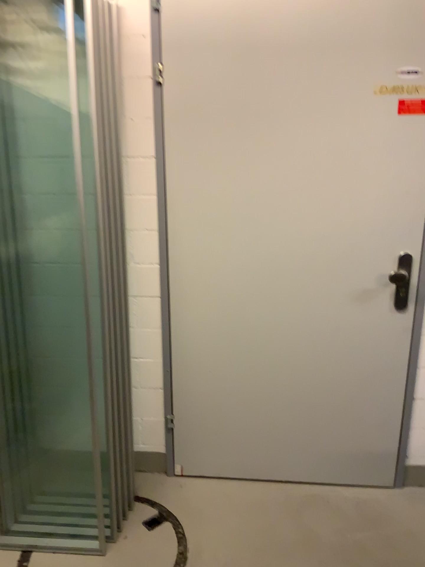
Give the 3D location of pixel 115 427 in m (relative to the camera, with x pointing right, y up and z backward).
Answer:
(-0.38, -0.60, -1.89)

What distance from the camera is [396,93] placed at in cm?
175

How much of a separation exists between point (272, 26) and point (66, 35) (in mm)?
727

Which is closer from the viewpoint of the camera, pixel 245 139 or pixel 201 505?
pixel 245 139

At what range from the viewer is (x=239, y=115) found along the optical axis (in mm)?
1822

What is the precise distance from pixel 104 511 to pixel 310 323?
1129 mm

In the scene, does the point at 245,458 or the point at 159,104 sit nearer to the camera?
the point at 159,104

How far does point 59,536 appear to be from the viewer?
6.20 feet

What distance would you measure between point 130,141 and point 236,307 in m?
0.81

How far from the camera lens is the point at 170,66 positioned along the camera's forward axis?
1.80 metres

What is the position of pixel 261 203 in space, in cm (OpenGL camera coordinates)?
(20, 30, -191)

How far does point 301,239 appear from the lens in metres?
1.93

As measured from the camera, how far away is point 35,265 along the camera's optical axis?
2107 millimetres

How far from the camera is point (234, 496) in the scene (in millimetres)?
2133

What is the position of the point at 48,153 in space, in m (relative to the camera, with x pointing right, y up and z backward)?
(-0.68, 0.52, -1.97)

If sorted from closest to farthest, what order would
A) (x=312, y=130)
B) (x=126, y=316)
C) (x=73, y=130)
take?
(x=73, y=130)
(x=312, y=130)
(x=126, y=316)

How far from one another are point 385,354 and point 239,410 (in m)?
0.69

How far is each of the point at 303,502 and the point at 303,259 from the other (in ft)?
3.54

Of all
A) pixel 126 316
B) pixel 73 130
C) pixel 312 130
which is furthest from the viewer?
pixel 126 316

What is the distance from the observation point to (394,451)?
7.04ft

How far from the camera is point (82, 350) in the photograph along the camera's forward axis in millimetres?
2184

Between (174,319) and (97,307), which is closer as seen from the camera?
(97,307)

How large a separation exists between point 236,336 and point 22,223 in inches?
41.0
